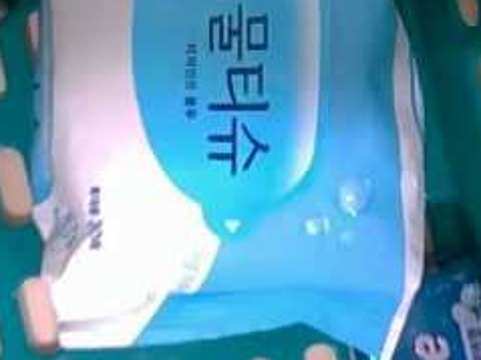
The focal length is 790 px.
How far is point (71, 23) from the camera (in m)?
0.18
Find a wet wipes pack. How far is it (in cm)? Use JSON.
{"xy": [226, 153], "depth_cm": 17.7}
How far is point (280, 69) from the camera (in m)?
0.18
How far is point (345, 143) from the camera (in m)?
0.18
